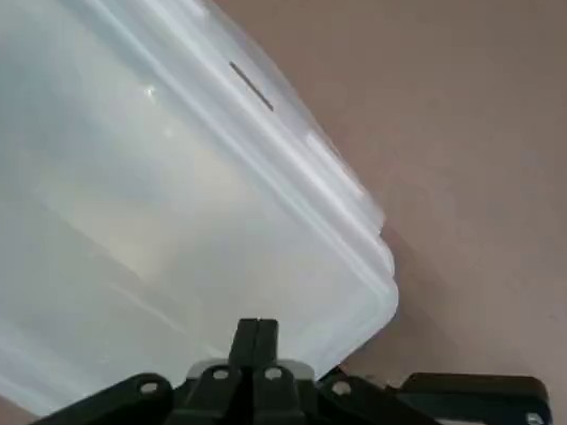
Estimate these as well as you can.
A string stretched from the lid at column 140, row 191 to the spot at column 471, row 169 would measure 9.2 inches.
The estimated depth of the lid at column 140, row 191 from the camera is 10.4 inches.
Along the camera's viewing axis, the spot at column 471, row 169 is 11.9 inches out.
Looking at the spot at column 256, row 366 and the spot at column 366, row 181, what sits nearer the lens is the spot at column 256, row 366.
The estimated depth of the spot at column 33, row 125 from the camera is 9.5 inches.
In the real scene, the spot at column 186, row 133 and the spot at column 439, row 241 are separated by 8.0 inches, point to point.
